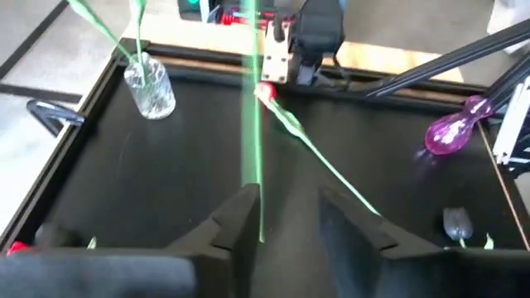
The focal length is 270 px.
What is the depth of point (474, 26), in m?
2.23
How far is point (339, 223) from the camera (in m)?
0.08
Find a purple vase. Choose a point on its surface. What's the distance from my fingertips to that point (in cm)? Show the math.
Where the fingertips would meet: pixel (291, 198), depth ≈ 11.0 cm
Purple vase: pixel (448, 135), depth ≈ 44.2 cm
Forward = object depth - fingertip depth = 44.2 - 11.0 = 33.2 cm
Right of the fingertips ≈ 29.2 cm
Down from the fingertips ≈ -4.6 cm
Total distance = sqrt(forward^2 + right^2 + down^2) = sqrt(33.2^2 + 29.2^2 + (-4.6)^2) = 44.5 cm
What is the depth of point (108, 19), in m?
2.01
